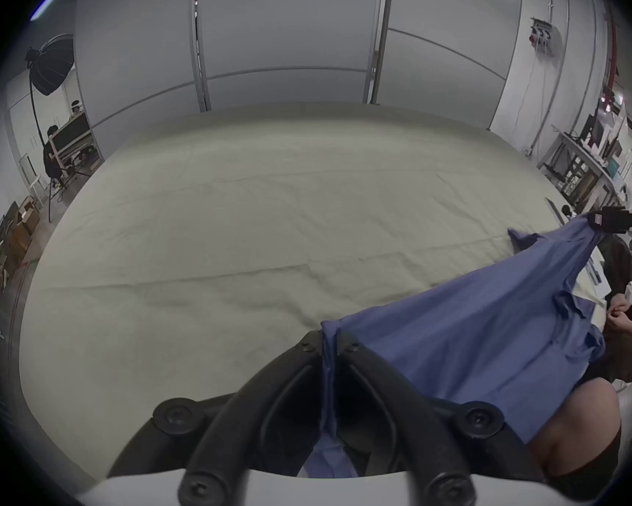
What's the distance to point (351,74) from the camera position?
91.6 cm
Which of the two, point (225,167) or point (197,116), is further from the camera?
point (197,116)
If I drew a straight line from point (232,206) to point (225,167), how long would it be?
13.4 cm
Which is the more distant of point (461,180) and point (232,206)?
point (461,180)
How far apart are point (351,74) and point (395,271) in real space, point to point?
125.8 cm
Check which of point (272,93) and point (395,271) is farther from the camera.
point (272,93)
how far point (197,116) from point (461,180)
93.6 cm
